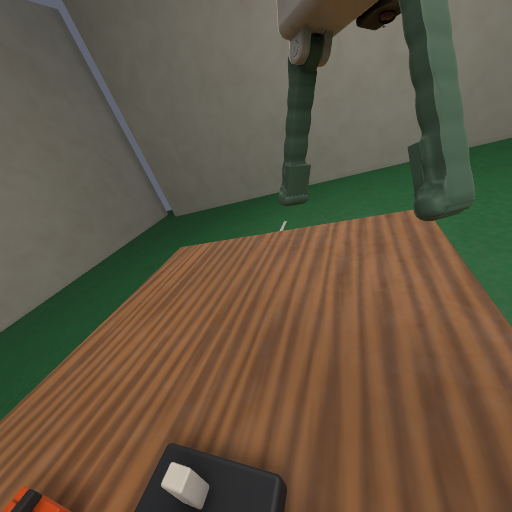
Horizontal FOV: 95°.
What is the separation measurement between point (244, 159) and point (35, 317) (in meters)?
3.95

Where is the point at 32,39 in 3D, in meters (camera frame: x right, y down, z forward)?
(-3.586, -3.474, 3.717)

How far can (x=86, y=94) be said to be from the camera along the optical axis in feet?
14.45

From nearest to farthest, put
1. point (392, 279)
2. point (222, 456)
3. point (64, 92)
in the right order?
point (222, 456), point (392, 279), point (64, 92)

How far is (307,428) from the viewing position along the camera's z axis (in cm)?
33.0

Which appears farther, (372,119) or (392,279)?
(372,119)

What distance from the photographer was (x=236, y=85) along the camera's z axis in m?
3.66

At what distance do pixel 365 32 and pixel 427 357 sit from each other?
4102 mm

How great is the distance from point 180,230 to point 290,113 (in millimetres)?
4436

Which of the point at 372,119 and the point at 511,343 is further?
the point at 372,119

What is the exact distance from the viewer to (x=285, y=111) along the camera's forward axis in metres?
3.66

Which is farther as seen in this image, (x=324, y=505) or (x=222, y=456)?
(x=222, y=456)

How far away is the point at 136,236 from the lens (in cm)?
505.6

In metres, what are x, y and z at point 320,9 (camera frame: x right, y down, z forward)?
(0.041, -0.158, 0.149)

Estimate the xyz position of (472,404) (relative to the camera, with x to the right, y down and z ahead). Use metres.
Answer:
(0.276, 0.189, 0.295)

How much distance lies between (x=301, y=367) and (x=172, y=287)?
1.830 feet

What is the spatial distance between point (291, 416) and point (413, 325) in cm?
26.2

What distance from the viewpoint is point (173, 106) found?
412.0 centimetres

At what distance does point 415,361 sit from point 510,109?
442.9 centimetres

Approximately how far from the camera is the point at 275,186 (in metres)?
4.38

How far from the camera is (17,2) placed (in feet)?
11.79

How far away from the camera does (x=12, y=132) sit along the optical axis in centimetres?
337.1

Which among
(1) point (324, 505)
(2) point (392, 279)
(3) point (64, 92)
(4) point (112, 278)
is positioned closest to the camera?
(1) point (324, 505)
